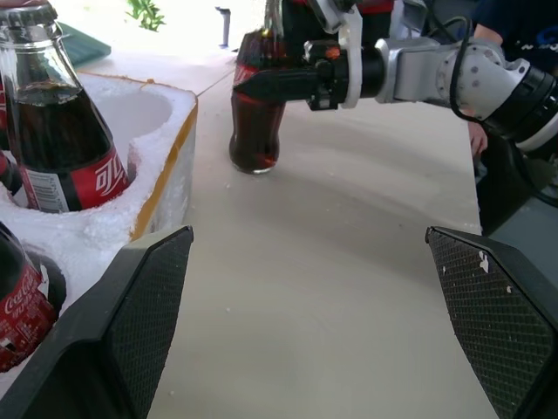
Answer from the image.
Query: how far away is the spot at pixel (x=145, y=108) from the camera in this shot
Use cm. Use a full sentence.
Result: The spot at pixel (x=145, y=108) appears at a camera distance of 26.4 cm.
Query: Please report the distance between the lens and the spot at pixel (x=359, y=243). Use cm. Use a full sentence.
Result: Looking through the camera, the spot at pixel (x=359, y=243) is about 31.7 cm away.
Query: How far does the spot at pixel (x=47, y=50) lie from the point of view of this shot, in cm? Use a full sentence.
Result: Seen from the camera, the spot at pixel (x=47, y=50) lies at a depth of 15.0 cm.
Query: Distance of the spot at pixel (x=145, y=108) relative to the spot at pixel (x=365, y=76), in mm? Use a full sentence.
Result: The direct distance between the spot at pixel (x=365, y=76) and the spot at pixel (x=145, y=108) works out to 188 mm.
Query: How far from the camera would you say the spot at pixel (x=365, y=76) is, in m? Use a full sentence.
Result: The spot at pixel (x=365, y=76) has a depth from the camera of 0.302 m.
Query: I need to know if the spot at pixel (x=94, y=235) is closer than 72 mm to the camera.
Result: nope
